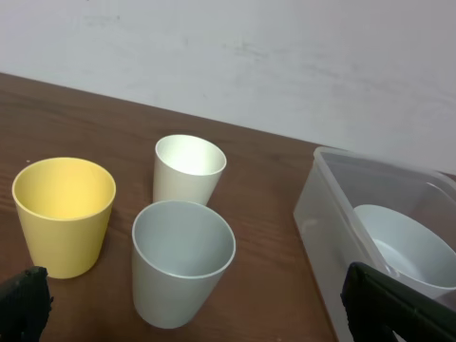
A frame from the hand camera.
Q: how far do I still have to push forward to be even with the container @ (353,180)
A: 26.9 cm
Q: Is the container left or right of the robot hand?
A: Right
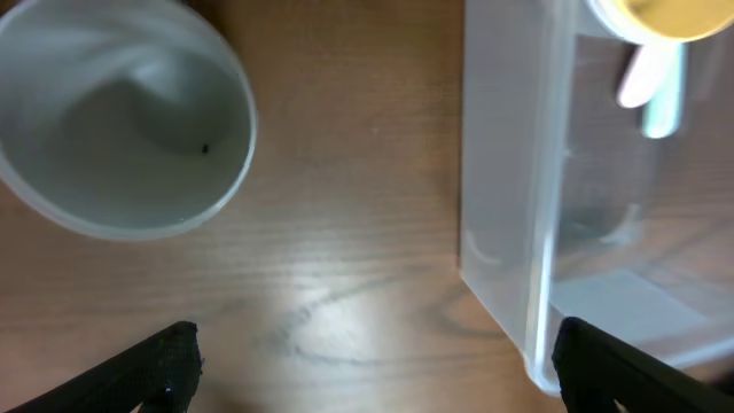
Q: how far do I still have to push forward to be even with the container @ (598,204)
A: 18.4 cm
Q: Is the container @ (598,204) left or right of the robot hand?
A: Right
